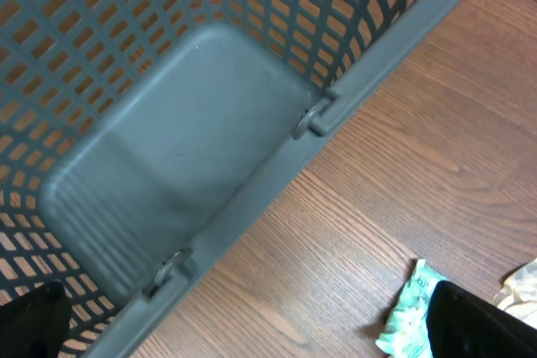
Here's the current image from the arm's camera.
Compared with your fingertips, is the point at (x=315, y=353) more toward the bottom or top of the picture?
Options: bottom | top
bottom
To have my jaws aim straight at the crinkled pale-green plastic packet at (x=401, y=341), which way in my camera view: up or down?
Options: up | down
down
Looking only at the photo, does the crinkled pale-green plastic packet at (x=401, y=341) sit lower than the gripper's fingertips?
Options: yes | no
yes
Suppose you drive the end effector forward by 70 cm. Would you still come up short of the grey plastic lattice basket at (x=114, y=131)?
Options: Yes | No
No
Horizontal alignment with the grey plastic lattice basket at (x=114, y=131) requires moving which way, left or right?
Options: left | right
left
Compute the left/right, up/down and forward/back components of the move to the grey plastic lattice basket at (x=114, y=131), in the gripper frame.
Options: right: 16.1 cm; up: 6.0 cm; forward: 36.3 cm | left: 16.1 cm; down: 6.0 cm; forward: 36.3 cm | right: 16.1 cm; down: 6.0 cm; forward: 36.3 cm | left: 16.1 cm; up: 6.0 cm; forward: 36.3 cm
left: 16.1 cm; down: 6.0 cm; forward: 36.3 cm
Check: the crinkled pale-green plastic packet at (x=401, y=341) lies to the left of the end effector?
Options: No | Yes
No
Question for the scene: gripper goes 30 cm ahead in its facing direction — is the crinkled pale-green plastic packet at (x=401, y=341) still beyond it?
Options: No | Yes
No
